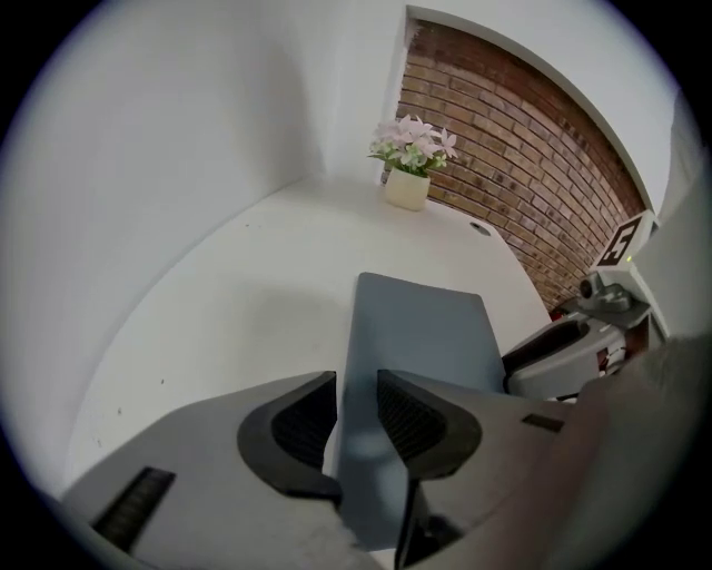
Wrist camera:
- Which of the notebook at column 422, row 330 and the surface at column 361, row 148 is at the greater distance from the camera?
- the surface at column 361, row 148
- Which of the surface at column 431, row 305 and the surface at column 406, row 155 is at the greater distance from the camera?
- the surface at column 406, row 155
- Which of the surface at column 265, row 365 and the surface at column 249, row 244 is at the greater distance from the camera?
- the surface at column 249, row 244
- Which of the surface at column 472, row 264 and the surface at column 241, row 371 is at the greater distance from the camera?
- the surface at column 472, row 264
